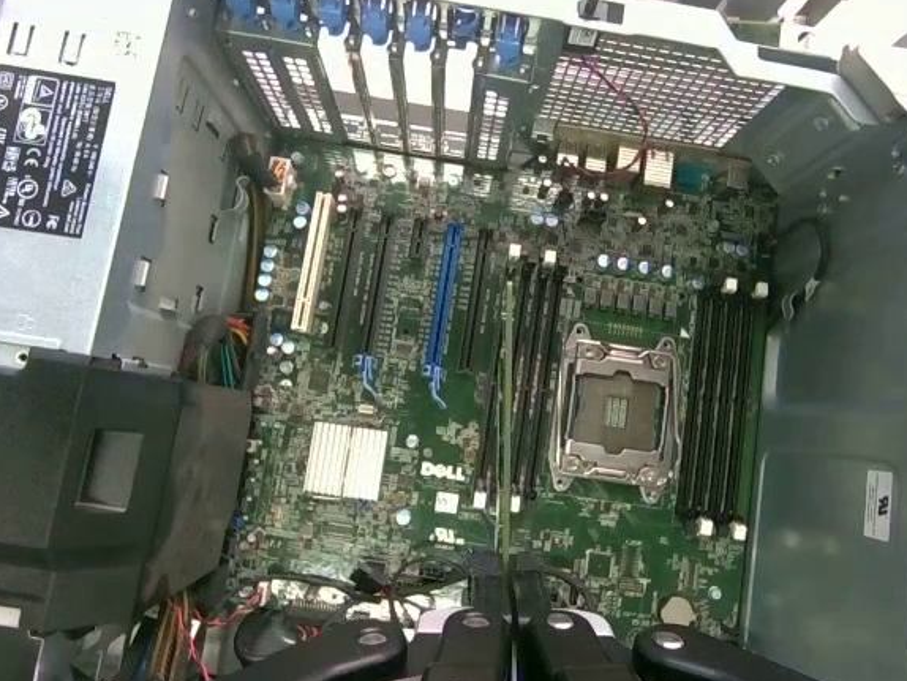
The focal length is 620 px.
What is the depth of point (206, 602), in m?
0.34
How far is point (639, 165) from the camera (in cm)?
37.8
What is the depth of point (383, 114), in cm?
35.4
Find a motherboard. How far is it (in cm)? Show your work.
Pixel: (398, 263)
Endpoints: (266, 361), (757, 404)
Apparent span = √((757 − 266)² + (404 − 361)²) = 493 px
Actual span ≈ 30.7 cm
Distance from the camera = focal length × actual span ÷ apparent span = 620 × 30.7 ÷ 493 = 38.6 cm
